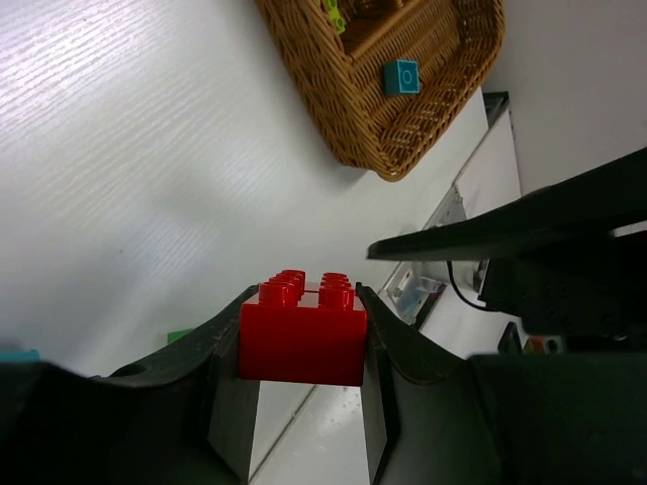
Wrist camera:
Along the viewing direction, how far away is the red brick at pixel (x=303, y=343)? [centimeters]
Approximately 10.6 cm.
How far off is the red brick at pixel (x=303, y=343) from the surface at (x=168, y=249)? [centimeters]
Roughly 21.8 cm.
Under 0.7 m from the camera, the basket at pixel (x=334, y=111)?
yes
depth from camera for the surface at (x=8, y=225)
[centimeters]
Around 22.1 cm.
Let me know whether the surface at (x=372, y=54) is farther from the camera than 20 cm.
yes
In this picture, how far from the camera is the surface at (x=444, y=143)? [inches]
About 21.6 in.
